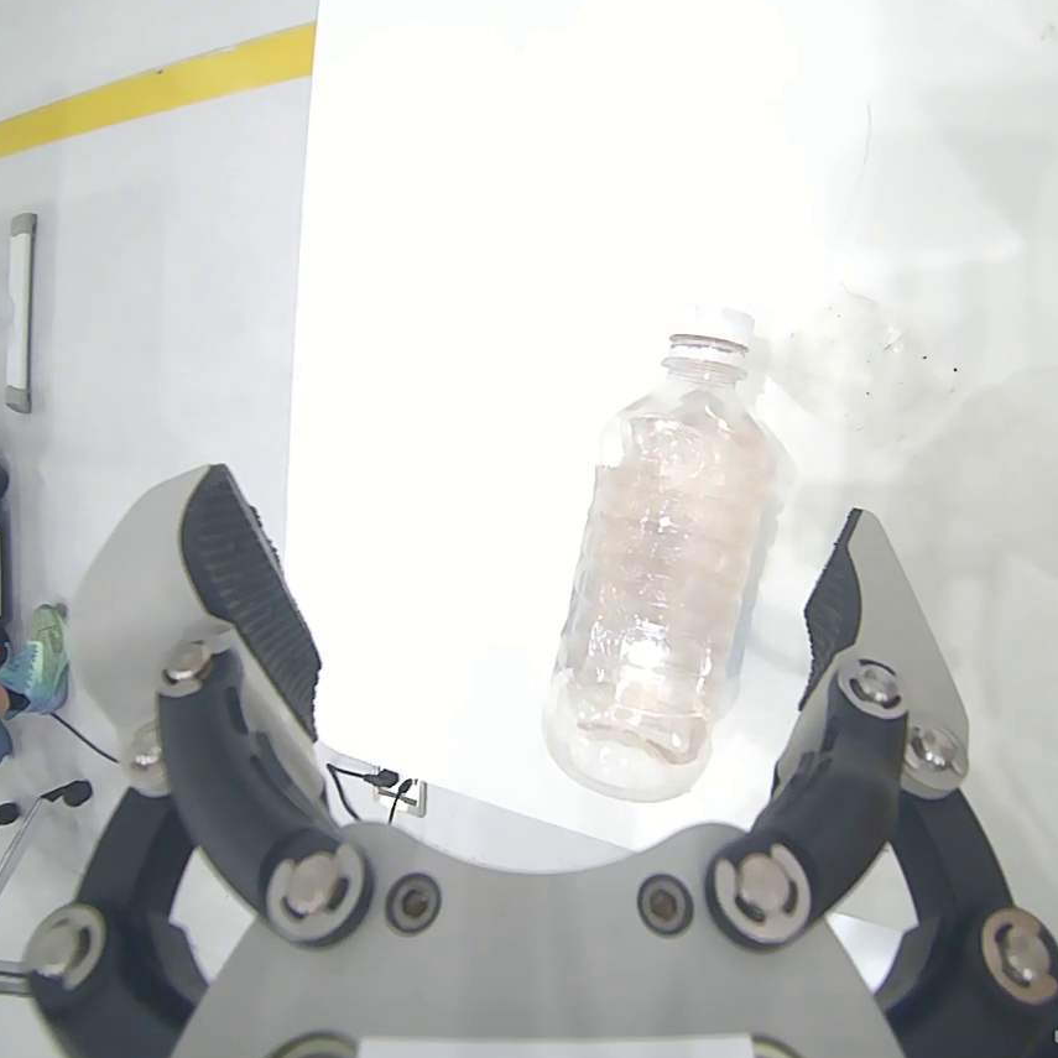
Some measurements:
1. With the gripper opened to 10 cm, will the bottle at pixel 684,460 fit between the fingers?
yes
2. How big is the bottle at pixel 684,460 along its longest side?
about 18.1 cm
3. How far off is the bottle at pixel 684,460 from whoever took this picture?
about 20.9 cm
